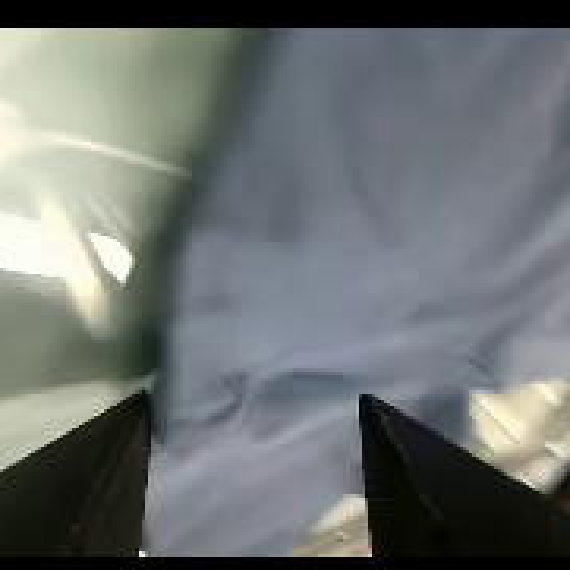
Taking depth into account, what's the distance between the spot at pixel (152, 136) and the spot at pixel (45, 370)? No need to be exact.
Around 0.06m.
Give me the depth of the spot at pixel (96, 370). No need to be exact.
Around 0.16m.
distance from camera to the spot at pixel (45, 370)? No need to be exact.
Around 0.15m.
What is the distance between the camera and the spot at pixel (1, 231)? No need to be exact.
Around 0.12m.
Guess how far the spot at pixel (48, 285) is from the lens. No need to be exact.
Around 0.14m.
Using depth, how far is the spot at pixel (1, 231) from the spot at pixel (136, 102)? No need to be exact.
Around 0.03m.
